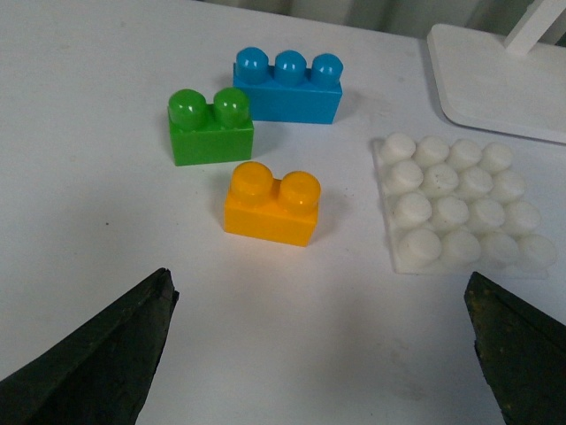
> Can you see the yellow block?
Yes
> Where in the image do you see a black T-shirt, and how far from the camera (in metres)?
I can't answer that: there isn't a black T-shirt in the photo.
